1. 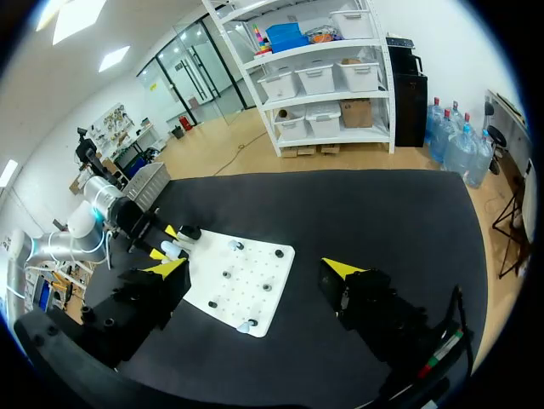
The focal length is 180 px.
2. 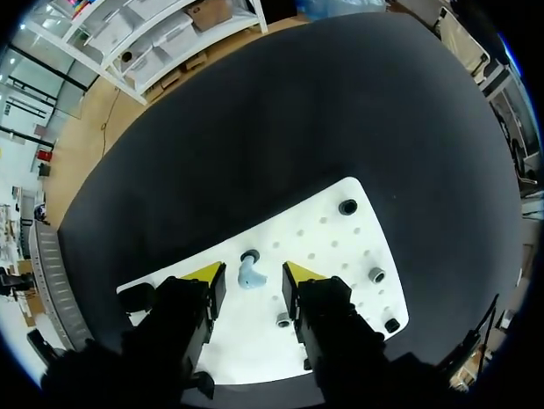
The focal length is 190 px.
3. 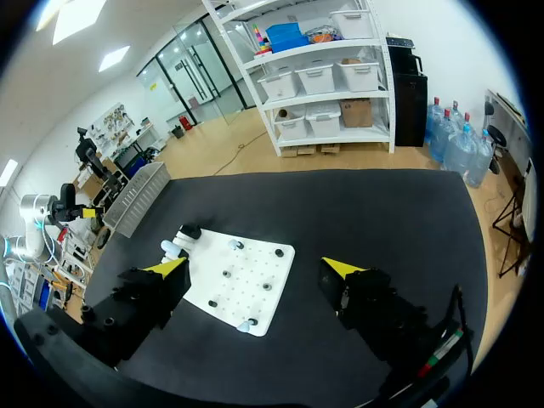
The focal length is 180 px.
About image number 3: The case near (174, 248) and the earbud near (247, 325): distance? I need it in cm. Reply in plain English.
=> Roughly 21 cm in a straight line.
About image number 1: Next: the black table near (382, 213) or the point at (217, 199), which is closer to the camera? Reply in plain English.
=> The black table near (382, 213) is closer to the camera.
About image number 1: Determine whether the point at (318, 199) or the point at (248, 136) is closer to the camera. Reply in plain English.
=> I'd say the point at (318, 199).
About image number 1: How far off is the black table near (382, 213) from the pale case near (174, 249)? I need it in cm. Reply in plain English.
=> 40 cm
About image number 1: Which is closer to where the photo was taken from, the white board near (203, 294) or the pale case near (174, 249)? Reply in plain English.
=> the white board
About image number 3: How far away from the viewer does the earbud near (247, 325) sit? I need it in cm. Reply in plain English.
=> About 20 cm from the camera.
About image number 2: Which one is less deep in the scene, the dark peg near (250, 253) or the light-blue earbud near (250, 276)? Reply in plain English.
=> The light-blue earbud, by the look of it.
